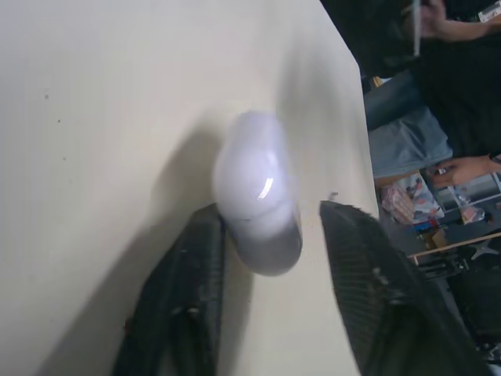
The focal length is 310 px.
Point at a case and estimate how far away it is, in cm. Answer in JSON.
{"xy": [257, 192], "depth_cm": 7.4}
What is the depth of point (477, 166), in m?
0.95
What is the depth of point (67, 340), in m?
0.06
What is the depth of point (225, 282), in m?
0.09
